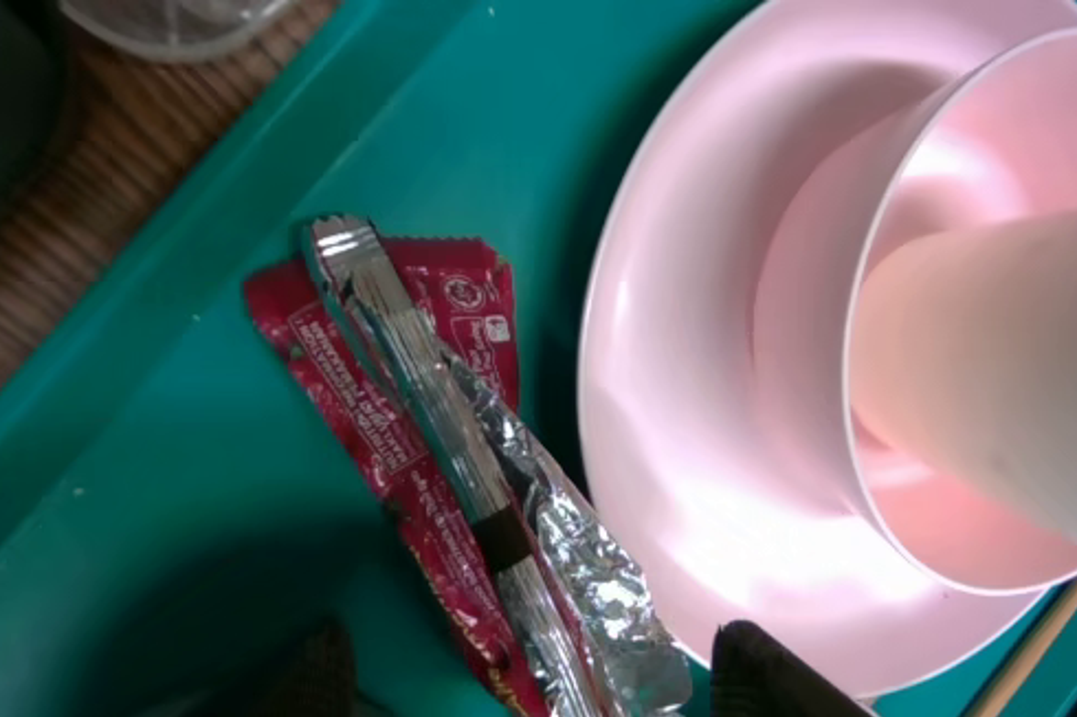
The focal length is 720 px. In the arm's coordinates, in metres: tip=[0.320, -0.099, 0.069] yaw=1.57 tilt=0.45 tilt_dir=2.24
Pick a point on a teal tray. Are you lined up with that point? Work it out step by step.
Teal tray: pixel (161, 440)
Spot straight below the gripper: (444, 527)
Gap right in the image ~ -0.052 m
Gap up in the image ~ 0.014 m
Image right, in the arm's axes = (cos(yaw), sin(yaw)) = (cos(1.57), sin(1.57)) = (0.001, 1.000)
Image up, in the arm's axes = (-sin(yaw), cos(yaw)) = (-1.000, 0.001)
Move = gap right * image right + gap up * image up = -0.052 * (0.001, 1.000) + 0.014 * (-1.000, 0.001) = (-0.014, -0.052) m
Goal = tip + move = (0.320, -0.099) + (-0.014, -0.052) = (0.306, -0.151) m
Distance to move = sqrt((-0.014)**2 + (-0.052)**2) = 0.054 m
Lined up (within 0.02 m)? 0.054 >= 0.02, so no
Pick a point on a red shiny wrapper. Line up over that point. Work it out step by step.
Red shiny wrapper: pixel (425, 440)
Spot straight below the gripper: (444, 527)
Gap right in the image ~ -0.003 m
Gap up in the image ~ 0.017 m
Image right, in the arm's axes = (cos(yaw), sin(yaw)) = (cos(1.57), sin(1.57)) = (0.001, 1.000)
Image up, in the arm's axes = (-sin(yaw), cos(yaw)) = (-1.000, 0.001)
Move = gap right * image right + gap up * image up = -0.003 * (0.001, 1.000) + 0.017 * (-1.000, 0.001) = (-0.017, -0.003) m
Goal = tip + move = (0.320, -0.099) + (-0.017, -0.003) = (0.303, -0.102) m
Distance to move = sqrt((-0.017)**2 + (-0.003)**2) = 0.017 m
Lined up already (within 0.02 m)? 0.017 < 0.02, so yes
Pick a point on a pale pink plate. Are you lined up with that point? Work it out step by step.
Pale pink plate: pixel (711, 484)
Spot straight below the gripper: (444, 527)
Gap right in the image ~ 0.073 m
Gap up in the image ~ -0.004 m
Image right, in the arm's axes = (cos(yaw), sin(yaw)) = (cos(1.57), sin(1.57)) = (0.001, 1.000)
Image up, in the arm's axes = (-sin(yaw), cos(yaw)) = (-1.000, 0.001)
Move = gap right * image right + gap up * image up = 0.073 * (0.001, 1.000) + (-0.004) * (-1.000, 0.001) = (0.004, 0.073) m
Goal = tip + move = (0.320, -0.099) + (0.004, 0.073) = (0.324, -0.026) m
Distance to move = sqrt(0.004**2 + 0.073**2) = 0.073 m
Lined up (within 0.02 m)? 0.073 >= 0.02, so no
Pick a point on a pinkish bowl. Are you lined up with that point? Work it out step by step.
Pinkish bowl: pixel (814, 313)
Spot straight below the gripper: (444, 527)
Gap right in the image ~ 0.075 m
Gap up in the image ~ 0.041 m
Image right, in the arm's axes = (cos(yaw), sin(yaw)) = (cos(1.57), sin(1.57)) = (0.001, 1.000)
Image up, in the arm's axes = (-sin(yaw), cos(yaw)) = (-1.000, 0.001)
Move = gap right * image right + gap up * image up = 0.075 * (0.001, 1.000) + 0.041 * (-1.000, 0.001) = (-0.041, 0.075) m
Goal = tip + move = (0.320, -0.099) + (-0.041, 0.075) = (0.279, -0.024) m
Distance to move = sqrt((-0.041)**2 + 0.075**2) = 0.085 m
Lined up (within 0.02 m)? 0.085 >= 0.02, so no
